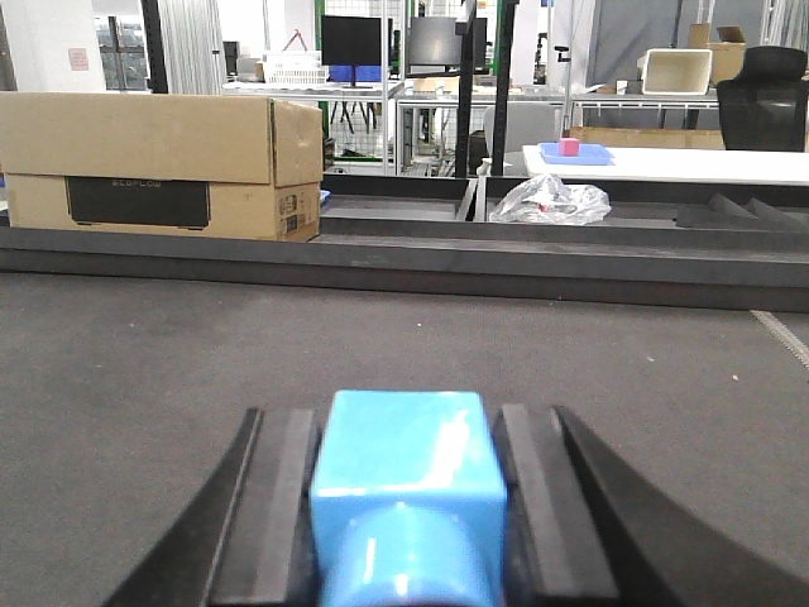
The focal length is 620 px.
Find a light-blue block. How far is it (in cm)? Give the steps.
Position in the image: (408, 487)
Edge pixels: (310, 498), (507, 498)
Apparent span = 507 − 310 = 197 px
Physical span ≈ 2.8 cm
Depth = focal length × physical span / apparent span = 620 × 2.8 / 197 = 8.8 cm
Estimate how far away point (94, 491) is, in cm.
57.6
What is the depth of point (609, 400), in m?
0.713
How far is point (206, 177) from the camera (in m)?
1.018
